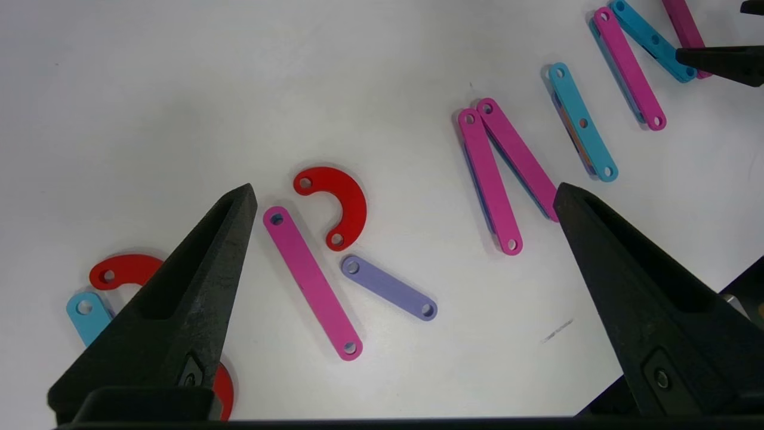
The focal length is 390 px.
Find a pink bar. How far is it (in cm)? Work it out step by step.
Location: (277, 220)
Endpoints: (270, 208), (355, 358)
Size in the image = sqrt((355 - 270)^2 + (358 - 208)^2) = 172 px
Real size ≈ 13.1 cm
Depth = focal length * real size / size in the image = 390 * 13.1 / 172 = 29.7 cm
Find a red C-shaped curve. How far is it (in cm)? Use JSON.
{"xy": [317, 180], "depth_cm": 30.0}
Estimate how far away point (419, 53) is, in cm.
33.1
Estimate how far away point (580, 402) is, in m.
0.344
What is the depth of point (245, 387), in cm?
28.4
